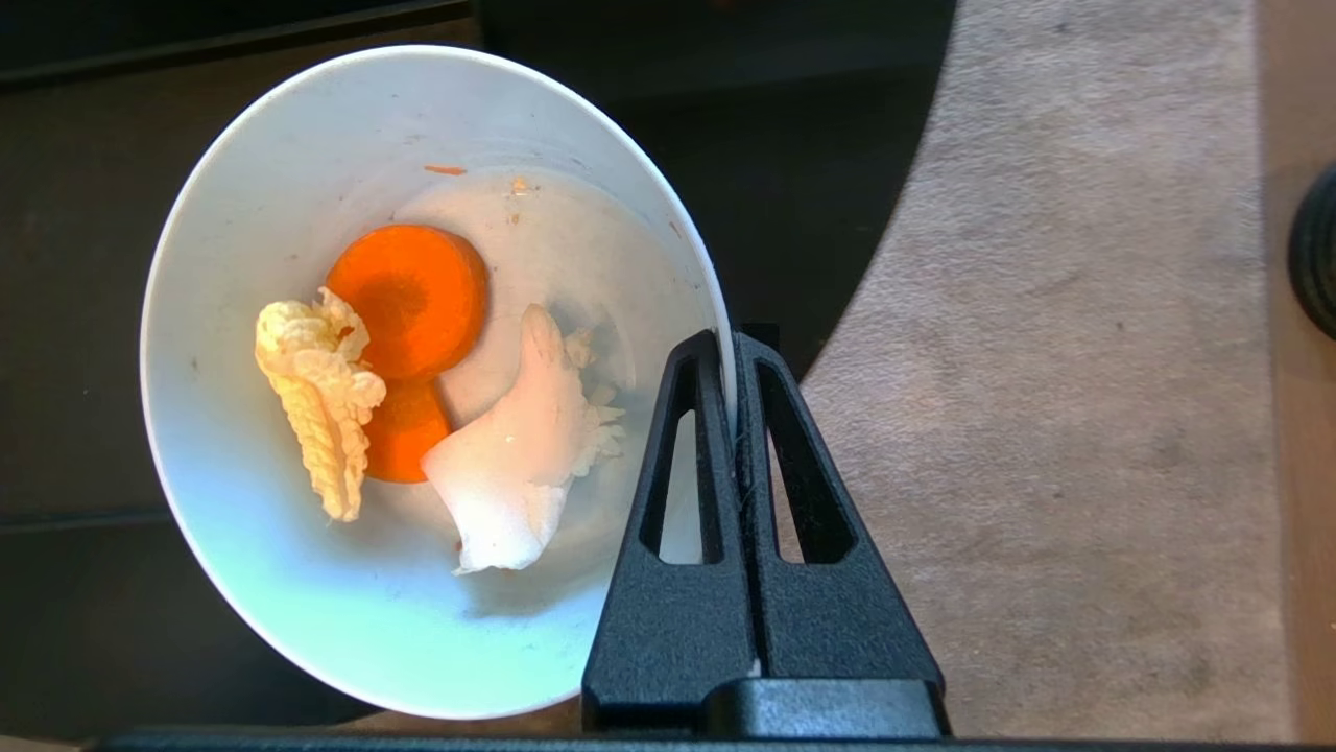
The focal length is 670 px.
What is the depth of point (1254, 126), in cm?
69.4
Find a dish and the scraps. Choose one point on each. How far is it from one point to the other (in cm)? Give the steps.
Dish: at (314, 628), depth ≈ 13.7 cm
Scraps: at (408, 303), depth ≈ 15.9 cm
Gap across the image ≈ 7.0 cm
Depth gap = 15.9 − 13.7 = 2.2 cm
Straight-line distance = √(gap across the image² + depth gap²) = √(7.0² + 2.2²) = 7.3 cm
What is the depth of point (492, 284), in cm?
16.7
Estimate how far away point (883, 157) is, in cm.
31.1
